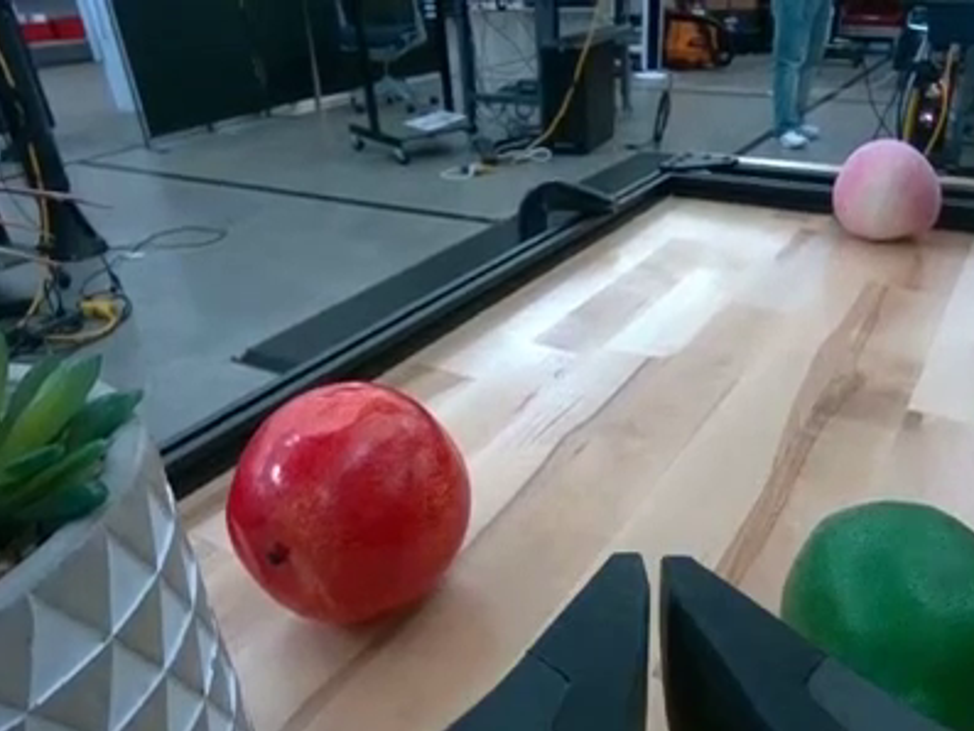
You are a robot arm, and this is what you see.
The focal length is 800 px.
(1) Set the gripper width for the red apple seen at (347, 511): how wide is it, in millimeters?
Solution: Around 79 millimeters.
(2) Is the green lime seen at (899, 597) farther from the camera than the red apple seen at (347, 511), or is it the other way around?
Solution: The red apple.
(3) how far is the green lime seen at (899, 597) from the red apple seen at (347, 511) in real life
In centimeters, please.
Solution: Around 16.3 centimeters.
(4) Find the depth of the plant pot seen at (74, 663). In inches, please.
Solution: Around 6.1 inches.
